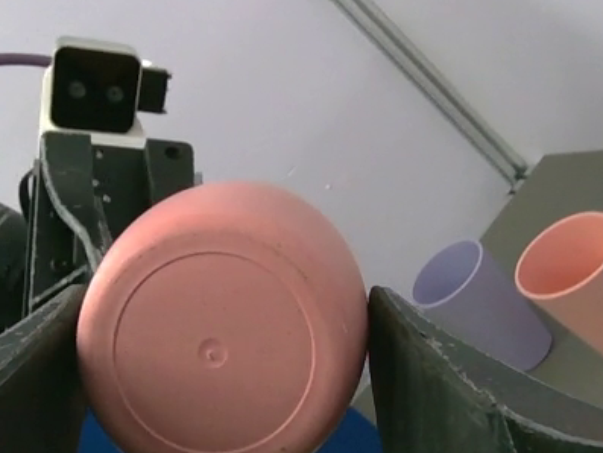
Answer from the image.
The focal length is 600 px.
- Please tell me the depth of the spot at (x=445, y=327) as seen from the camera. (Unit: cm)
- The depth is 59.0 cm.
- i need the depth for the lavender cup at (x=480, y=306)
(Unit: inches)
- That's 22.5 in.
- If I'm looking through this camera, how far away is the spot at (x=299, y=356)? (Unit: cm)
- Depth: 11.2 cm.
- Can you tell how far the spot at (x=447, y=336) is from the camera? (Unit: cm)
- I'd say 11.2 cm.
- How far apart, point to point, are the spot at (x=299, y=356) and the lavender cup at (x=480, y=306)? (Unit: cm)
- Around 49.0 cm, point to point.
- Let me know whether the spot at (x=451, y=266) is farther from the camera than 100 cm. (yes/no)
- No
